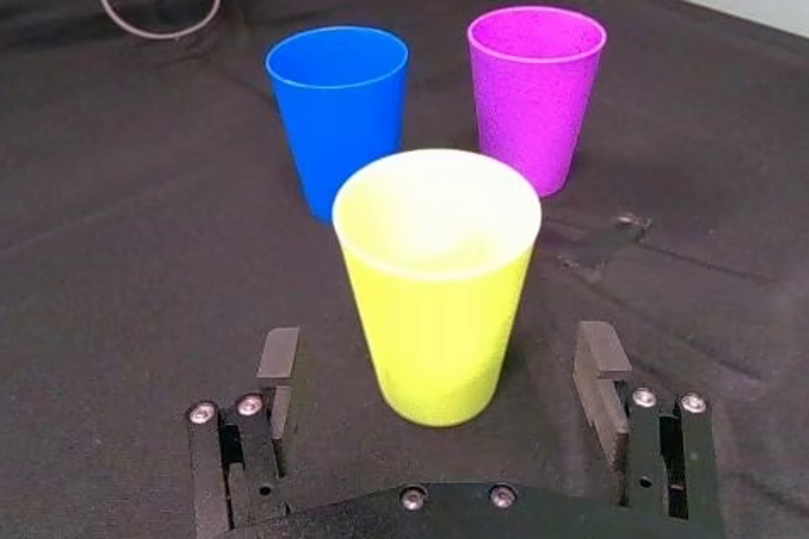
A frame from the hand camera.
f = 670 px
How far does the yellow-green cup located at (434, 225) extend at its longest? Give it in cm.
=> 9.3 cm
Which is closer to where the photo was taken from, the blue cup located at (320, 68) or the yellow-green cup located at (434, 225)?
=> the yellow-green cup
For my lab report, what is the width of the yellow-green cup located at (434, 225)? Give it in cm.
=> 5.3 cm
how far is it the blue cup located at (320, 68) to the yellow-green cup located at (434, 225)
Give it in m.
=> 0.126 m
